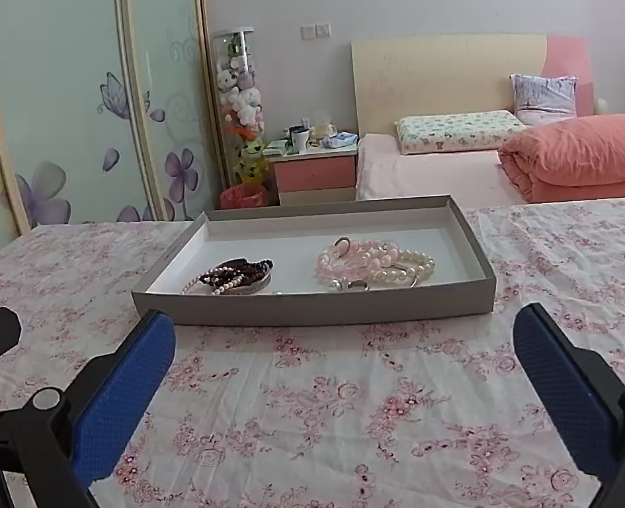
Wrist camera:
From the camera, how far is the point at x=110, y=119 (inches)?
55.7 in

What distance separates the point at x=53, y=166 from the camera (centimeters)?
112.4 cm

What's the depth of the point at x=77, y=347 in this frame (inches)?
13.3 in

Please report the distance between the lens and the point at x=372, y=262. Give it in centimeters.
39.0 cm

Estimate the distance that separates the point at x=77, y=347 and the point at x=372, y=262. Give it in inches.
11.8 in

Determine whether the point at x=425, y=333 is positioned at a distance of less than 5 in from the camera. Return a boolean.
false

